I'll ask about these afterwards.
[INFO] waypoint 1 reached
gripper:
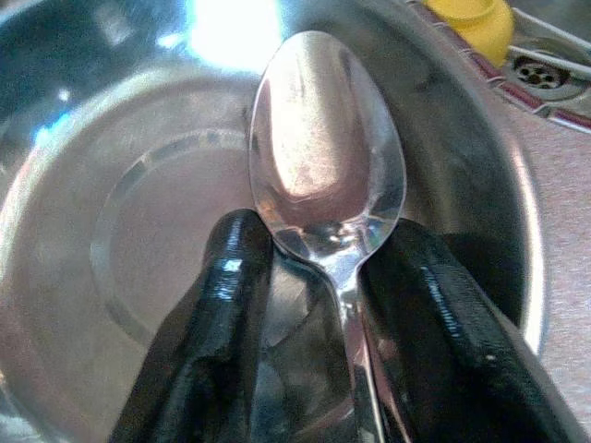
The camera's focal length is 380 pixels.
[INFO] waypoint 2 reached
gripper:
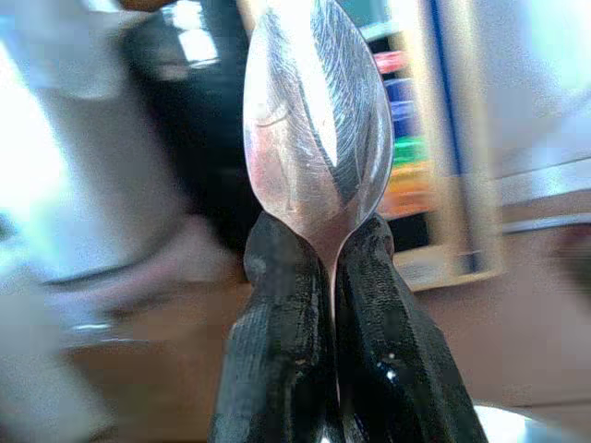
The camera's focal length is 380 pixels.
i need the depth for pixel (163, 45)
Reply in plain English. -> The depth is 26.1cm.
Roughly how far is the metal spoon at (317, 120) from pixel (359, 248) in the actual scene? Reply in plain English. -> 3.7cm or so.
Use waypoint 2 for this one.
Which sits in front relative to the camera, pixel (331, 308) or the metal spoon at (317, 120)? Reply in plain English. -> Pixel (331, 308) is the nearer one.
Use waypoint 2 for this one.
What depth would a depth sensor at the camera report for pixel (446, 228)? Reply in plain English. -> Roughly 29.3cm from the viewpoint.
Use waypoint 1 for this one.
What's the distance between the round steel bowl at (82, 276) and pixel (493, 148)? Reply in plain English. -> Estimated: 13.2cm.
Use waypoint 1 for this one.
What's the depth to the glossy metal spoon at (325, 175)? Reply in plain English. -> It's about 10.0cm away.
